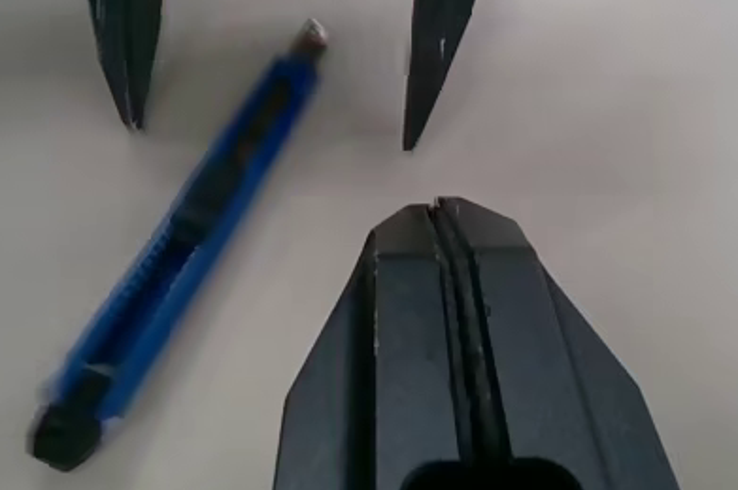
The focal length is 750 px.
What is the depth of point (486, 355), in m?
0.07
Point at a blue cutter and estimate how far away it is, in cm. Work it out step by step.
Position in the image: (129, 334)
Endpoints: (160, 230), (214, 264)
Span in the image = √((214 − 160)² + (264 − 230)²) = 64 px
Physical span ≈ 1.4 cm
Depth = focal length × physical span ÷ span in the image = 750 × 1.4 ÷ 64 = 16.4 cm
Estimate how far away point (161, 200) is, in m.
0.18
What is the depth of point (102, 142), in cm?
18.7
